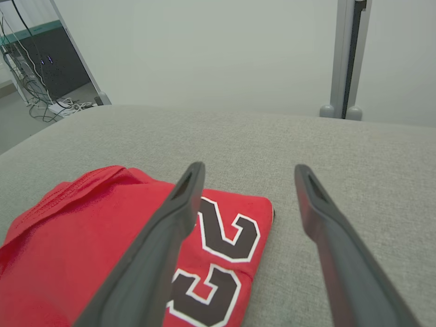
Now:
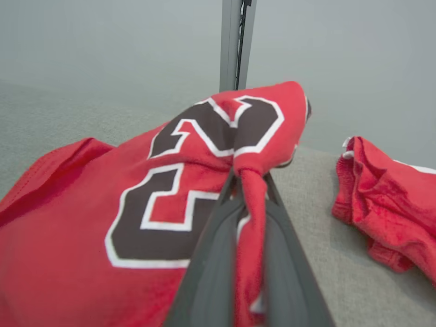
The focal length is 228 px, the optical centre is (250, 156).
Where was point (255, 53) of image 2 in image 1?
[369, 53]
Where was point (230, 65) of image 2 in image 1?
[342, 68]
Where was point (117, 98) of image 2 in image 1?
[236, 114]
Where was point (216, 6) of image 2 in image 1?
[331, 19]
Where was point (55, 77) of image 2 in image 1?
[186, 103]
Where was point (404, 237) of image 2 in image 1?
out of view
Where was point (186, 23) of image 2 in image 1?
[302, 39]
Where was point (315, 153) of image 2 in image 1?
out of view
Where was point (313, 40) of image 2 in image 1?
[432, 30]
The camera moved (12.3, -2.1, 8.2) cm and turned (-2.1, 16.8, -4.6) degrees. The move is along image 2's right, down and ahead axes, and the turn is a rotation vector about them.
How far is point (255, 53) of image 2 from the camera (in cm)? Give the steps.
Same point in image 1: (369, 53)
Lens distortion: small
With the camera's turn undone = (369, 53) rotated by (2.1, -16.8, 4.6) degrees = (302, 61)
Parallax in x = 302 - 255 = 47 px
Pixels from centre = 302 - 250 = 52 px
Depth = (focal length * move right - pixels from centre * move ahead) / parallax = (228 * 12.3 - 52 * 8.2) / 47 = (2804.4 - 426.4) / 47 = 2378 / 47 = 50.6 cm
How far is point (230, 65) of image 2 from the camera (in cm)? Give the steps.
Same point in image 1: (342, 68)
Lens distortion: small
With the camera's turn undone = (342, 68) rotated by (2.1, -16.8, 4.6) degrees = (278, 70)
Parallax in x = 278 - 230 = 48 px
Pixels from centre = 278 - 250 = 28 px
Depth = (focal length * move right - pixels from centre * move ahead) / parallax = (228 * 12.3 - 28 * 8.2) / 48 = (2804.4 - 229.6) / 48 = 2574.8 / 48 = 53.6 cm
